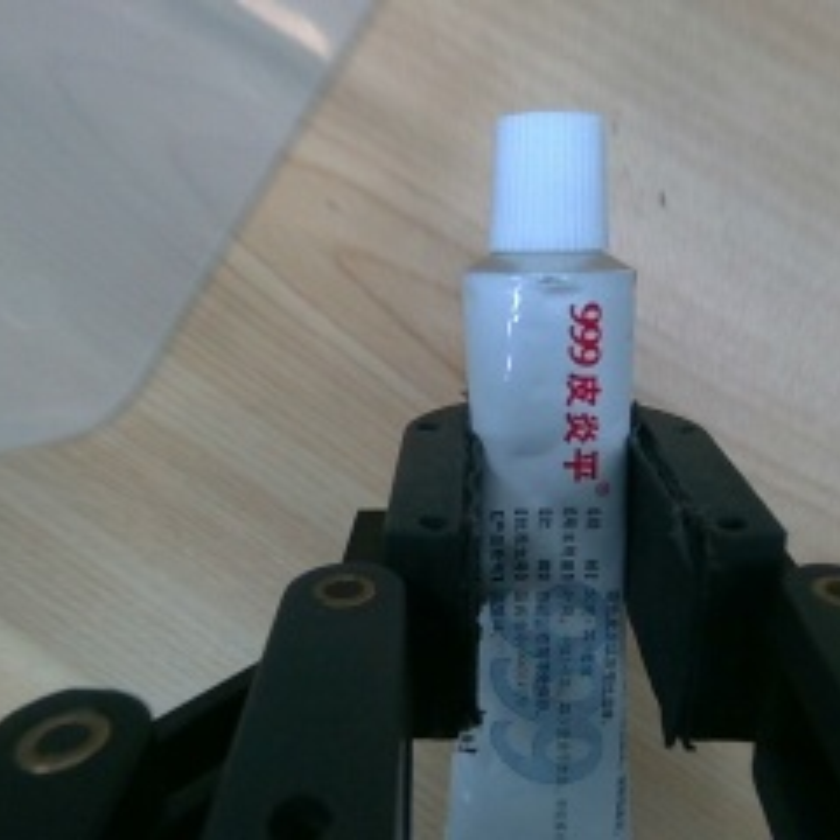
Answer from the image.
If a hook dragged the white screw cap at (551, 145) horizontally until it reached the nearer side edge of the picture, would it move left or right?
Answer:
right
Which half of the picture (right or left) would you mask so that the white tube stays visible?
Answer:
left
